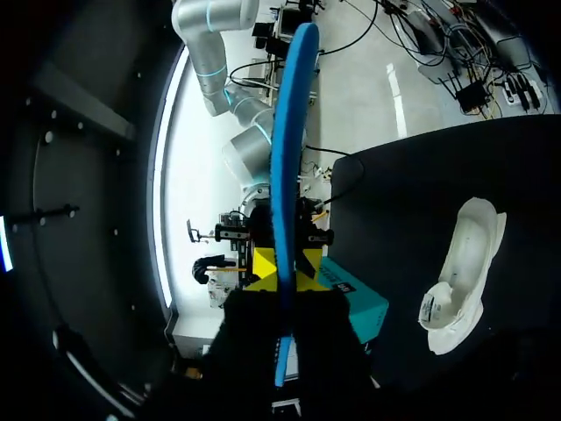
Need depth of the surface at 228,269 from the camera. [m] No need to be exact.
2.5
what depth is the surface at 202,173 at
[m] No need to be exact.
2.8
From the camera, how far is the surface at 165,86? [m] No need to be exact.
2.2
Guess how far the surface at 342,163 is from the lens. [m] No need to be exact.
0.7
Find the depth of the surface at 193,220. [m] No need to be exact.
2.8
